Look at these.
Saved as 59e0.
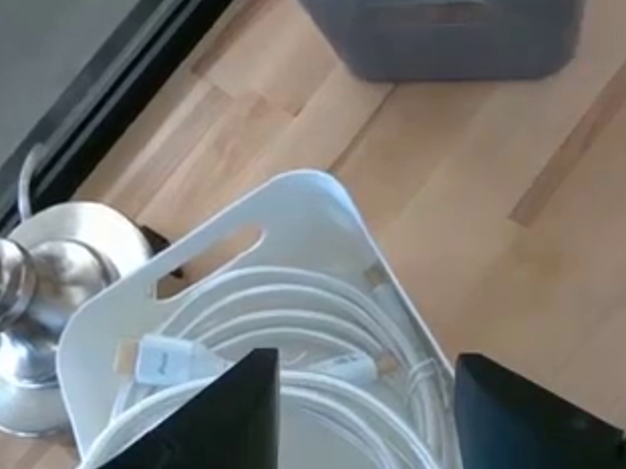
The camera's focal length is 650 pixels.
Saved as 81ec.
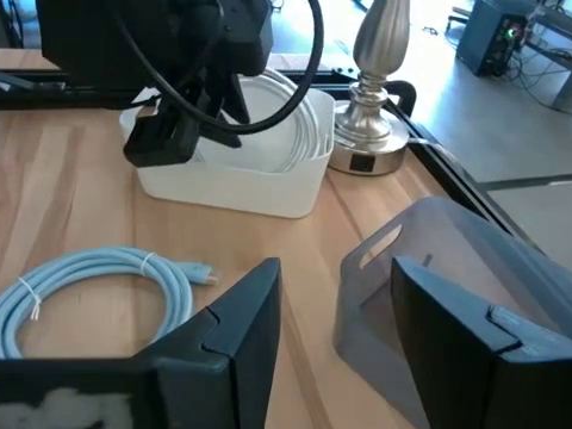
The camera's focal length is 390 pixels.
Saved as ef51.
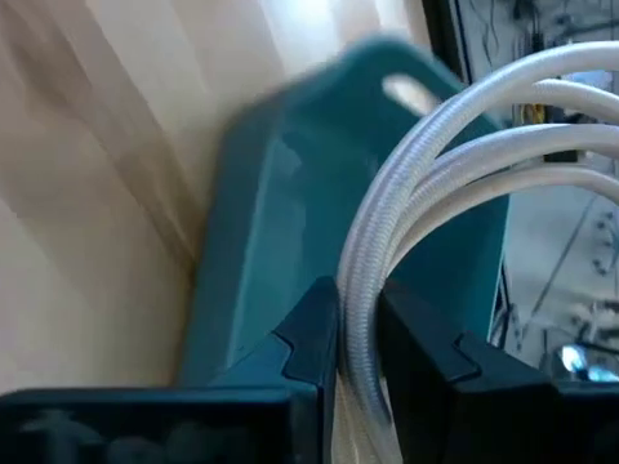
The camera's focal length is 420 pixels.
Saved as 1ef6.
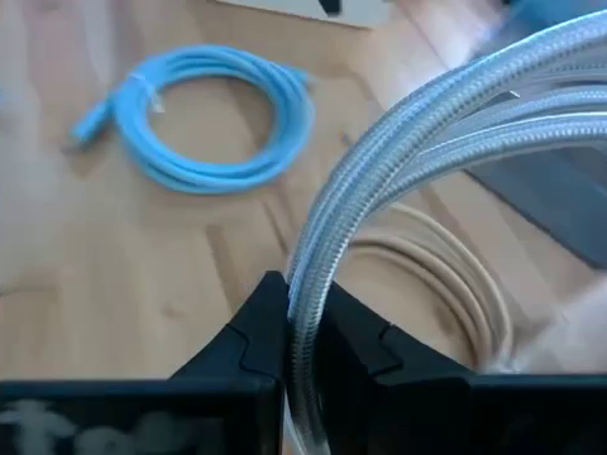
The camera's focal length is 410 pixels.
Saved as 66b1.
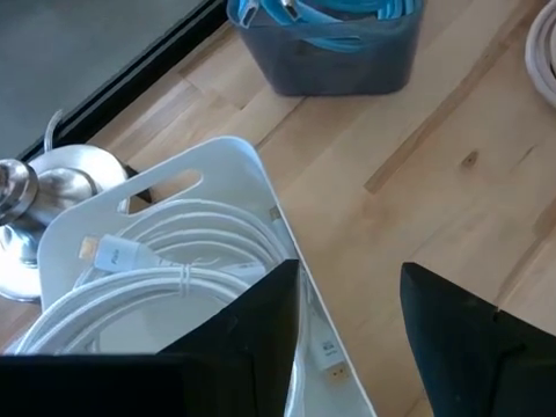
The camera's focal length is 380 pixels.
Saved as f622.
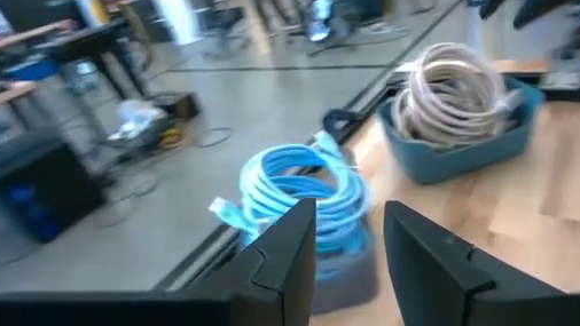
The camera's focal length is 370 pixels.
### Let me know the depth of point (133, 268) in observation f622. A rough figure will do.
Estimated at 197 centimetres.

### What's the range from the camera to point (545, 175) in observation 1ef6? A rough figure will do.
Point (545, 175) in observation 1ef6 sits about 31 centimetres away.

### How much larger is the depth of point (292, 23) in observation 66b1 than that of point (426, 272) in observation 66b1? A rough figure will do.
Point (292, 23) in observation 66b1 sits 16 centimetres further back.

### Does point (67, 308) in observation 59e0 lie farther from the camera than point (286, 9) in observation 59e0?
No.

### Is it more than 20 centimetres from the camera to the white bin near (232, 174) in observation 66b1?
Yes.

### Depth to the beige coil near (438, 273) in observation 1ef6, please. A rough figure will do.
29 centimetres, roughly.

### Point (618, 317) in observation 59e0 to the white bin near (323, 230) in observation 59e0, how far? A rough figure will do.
roughly 13 centimetres

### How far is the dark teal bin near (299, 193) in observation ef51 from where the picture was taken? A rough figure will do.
I'd estimate 21 centimetres.

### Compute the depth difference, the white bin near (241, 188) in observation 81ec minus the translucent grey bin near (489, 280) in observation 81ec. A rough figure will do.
6 centimetres farther.

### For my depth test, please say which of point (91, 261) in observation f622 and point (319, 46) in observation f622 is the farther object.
It would be point (319, 46) in observation f622.

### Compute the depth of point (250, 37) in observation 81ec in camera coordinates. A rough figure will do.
Looks like 27 centimetres.

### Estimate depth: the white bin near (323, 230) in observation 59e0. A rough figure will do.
The white bin near (323, 230) in observation 59e0 sits about 29 centimetres away.

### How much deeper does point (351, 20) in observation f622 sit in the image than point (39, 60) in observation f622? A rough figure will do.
Approximately 126 centimetres.

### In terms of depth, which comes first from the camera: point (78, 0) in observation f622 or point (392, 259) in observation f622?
Pretty sure it's point (392, 259) in observation f622.

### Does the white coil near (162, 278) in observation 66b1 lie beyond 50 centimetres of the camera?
No.

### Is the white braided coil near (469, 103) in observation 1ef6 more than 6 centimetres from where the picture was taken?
Yes.

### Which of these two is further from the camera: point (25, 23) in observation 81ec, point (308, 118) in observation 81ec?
Farther: point (25, 23) in observation 81ec

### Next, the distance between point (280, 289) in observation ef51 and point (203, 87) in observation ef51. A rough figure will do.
10 centimetres or so.

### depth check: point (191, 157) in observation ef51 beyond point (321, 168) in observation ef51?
No.

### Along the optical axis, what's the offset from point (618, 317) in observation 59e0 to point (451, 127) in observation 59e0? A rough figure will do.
It's 6 centimetres farther away.

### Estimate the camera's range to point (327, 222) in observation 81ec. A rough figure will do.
It's 40 centimetres away.

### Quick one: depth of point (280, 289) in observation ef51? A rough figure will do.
Maybe 21 centimetres.

